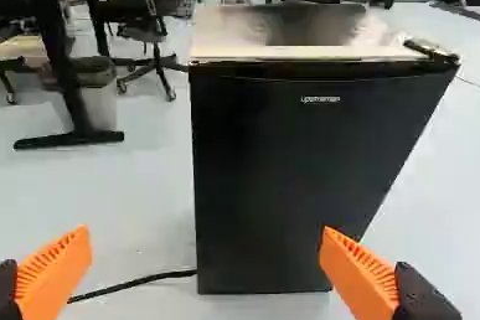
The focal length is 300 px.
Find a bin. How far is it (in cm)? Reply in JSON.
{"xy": [91, 93], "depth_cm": 143.5}
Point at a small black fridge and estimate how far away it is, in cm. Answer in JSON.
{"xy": [278, 192], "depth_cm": 67.8}
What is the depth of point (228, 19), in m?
0.68
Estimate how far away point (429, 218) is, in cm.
121.7
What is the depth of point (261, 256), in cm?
83.6
